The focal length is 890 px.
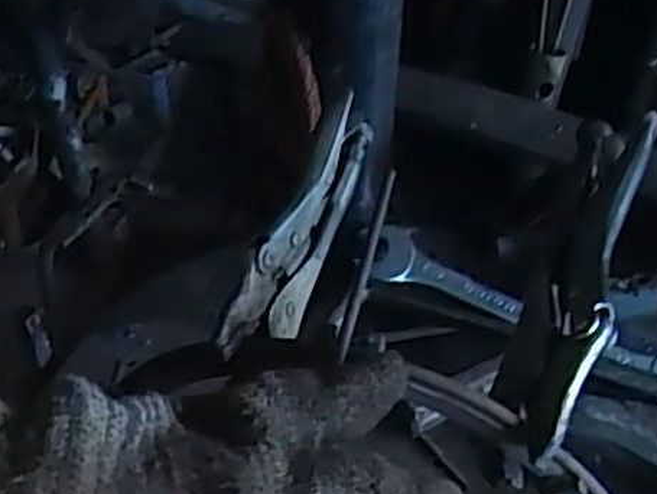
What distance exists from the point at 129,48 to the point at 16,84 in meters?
0.26

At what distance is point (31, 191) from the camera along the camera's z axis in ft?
5.12

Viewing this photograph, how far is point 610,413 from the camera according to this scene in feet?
1.55

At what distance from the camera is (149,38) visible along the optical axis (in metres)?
1.90

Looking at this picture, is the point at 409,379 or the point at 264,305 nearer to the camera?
the point at 409,379

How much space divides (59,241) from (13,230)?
1.09 meters

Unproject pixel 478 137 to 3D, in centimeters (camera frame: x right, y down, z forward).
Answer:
(9.5, -6.9, 56.6)

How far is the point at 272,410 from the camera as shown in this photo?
285 mm

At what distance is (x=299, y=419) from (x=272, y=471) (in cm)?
2.8

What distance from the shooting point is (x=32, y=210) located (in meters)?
1.57

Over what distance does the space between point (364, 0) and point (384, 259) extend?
6.21 inches

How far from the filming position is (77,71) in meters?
1.83

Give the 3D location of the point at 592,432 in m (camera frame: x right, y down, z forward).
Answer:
(0.134, 0.094, 0.457)

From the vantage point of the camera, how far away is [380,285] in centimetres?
52.9

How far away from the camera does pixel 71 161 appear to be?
1.54 meters

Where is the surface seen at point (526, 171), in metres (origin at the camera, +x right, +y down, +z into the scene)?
(0.130, -0.050, 0.586)

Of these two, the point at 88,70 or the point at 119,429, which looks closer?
the point at 119,429

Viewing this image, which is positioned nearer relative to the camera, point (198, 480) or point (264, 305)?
point (198, 480)

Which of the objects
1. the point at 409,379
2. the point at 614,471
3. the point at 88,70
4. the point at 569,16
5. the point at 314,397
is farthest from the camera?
the point at 88,70

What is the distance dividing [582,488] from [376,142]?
221 mm

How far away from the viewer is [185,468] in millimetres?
256

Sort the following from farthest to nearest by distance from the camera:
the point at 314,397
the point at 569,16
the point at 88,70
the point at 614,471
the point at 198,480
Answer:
the point at 88,70, the point at 569,16, the point at 614,471, the point at 314,397, the point at 198,480

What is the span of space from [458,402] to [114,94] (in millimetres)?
1680
